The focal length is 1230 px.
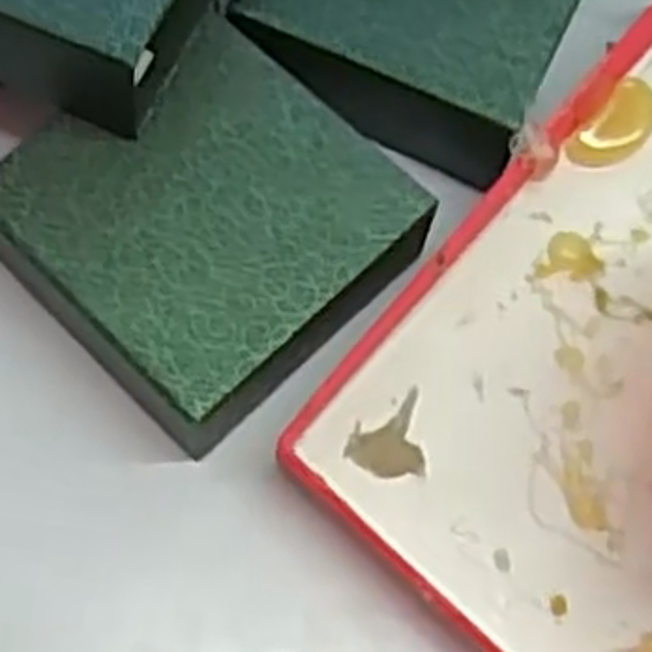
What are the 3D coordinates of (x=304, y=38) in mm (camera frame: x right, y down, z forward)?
(-6, -82, 348)

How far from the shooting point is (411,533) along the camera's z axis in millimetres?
330

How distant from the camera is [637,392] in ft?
1.148

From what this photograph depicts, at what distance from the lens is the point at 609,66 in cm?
36.5

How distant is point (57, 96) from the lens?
0.336 metres

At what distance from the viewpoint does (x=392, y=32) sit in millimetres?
351

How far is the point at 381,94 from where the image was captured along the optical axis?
34.6 centimetres

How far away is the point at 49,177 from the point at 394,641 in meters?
0.152

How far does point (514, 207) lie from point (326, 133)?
0.060 metres

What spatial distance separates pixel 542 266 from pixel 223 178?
94 millimetres

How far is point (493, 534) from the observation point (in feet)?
1.093

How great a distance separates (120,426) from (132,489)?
0.018 m

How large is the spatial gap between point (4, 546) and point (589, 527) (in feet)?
0.513

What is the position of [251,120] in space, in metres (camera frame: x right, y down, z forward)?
(-0.020, -0.057, 0.337)

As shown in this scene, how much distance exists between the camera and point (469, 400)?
34.4cm

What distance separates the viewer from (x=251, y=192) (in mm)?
330

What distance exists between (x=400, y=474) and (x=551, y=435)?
0.142 ft

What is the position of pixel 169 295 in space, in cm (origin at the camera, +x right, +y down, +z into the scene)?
(-4.0, -0.8, 31.8)
